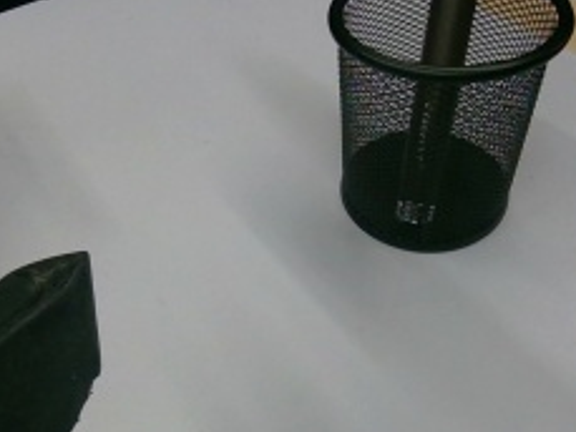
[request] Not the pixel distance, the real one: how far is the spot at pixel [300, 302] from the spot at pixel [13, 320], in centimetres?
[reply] 18.2 centimetres.
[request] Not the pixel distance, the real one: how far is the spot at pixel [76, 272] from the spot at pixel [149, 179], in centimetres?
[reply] 23.2 centimetres.
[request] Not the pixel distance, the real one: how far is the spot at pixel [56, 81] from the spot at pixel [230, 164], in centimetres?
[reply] 16.0 centimetres.
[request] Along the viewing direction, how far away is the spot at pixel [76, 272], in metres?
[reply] 0.082 metres.
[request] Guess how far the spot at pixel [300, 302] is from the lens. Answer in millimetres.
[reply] 243 millimetres.
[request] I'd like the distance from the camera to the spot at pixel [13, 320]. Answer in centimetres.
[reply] 6.7 centimetres.
